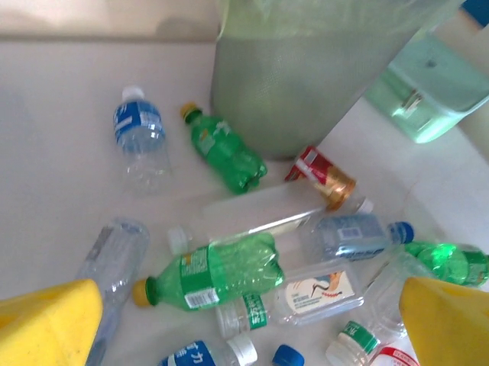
For moving the large green bottle @ (x=218, y=278) to the blue-labelled bottle @ (x=140, y=137), state the direction in the image: up or down.
[A] down [B] up
B
Direction check: does moving the blue-labelled bottle @ (x=140, y=137) to the red-and-gold bottle @ (x=325, y=175) mean going left or right in the image?
[A] right [B] left
A
Which way must the red-and-gold bottle @ (x=325, y=175) move to reach the large green bottle @ (x=218, y=278), left or right?
[A] left [B] right
A
To get to the red-and-gold bottle @ (x=325, y=175), does the large green bottle @ (x=218, y=278) need to travel up or down in the frame?
[A] up [B] down
A
With the gripper camera view in mind, would the small green bottle @ (x=229, y=152) be narrower than 10 cm?
[A] No [B] Yes
B
Considering only the vertical axis of the image, is the small green bottle @ (x=229, y=152) down or up from the large green bottle @ (x=218, y=278)?
[A] up [B] down
A
The small green bottle @ (x=229, y=152): which way does the red-and-gold bottle @ (x=325, y=175) have to move to get there, right or left?
[A] right [B] left
B
